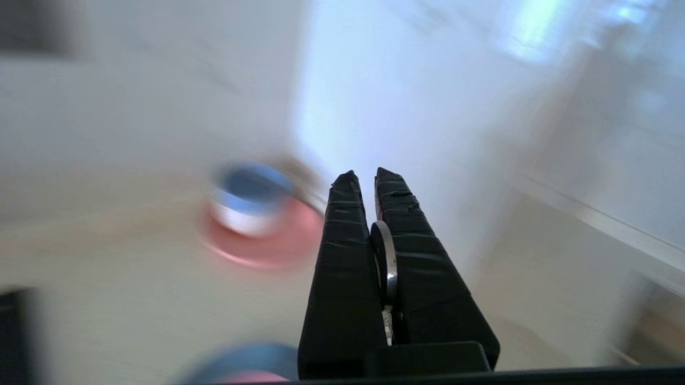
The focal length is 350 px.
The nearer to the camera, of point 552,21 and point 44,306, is point 552,21.
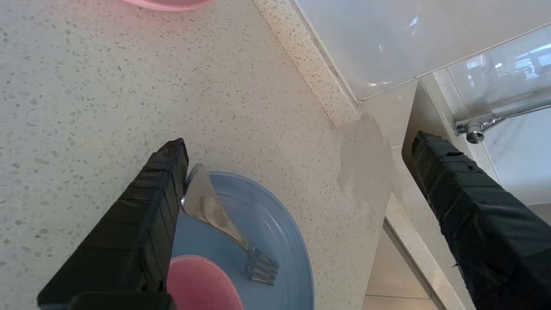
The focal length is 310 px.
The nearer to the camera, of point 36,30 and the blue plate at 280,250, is point 36,30.
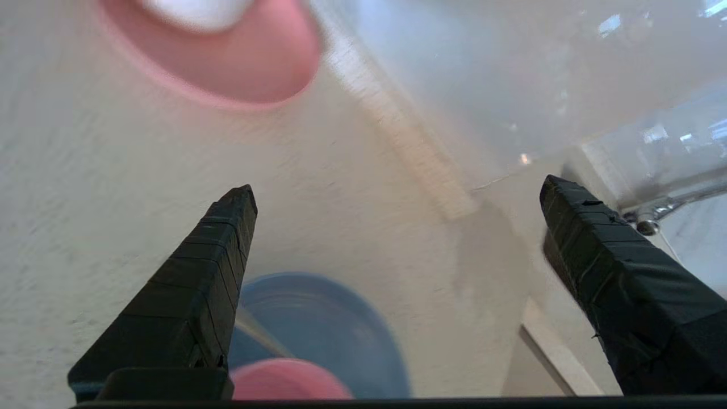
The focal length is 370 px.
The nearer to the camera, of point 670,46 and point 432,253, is point 670,46.
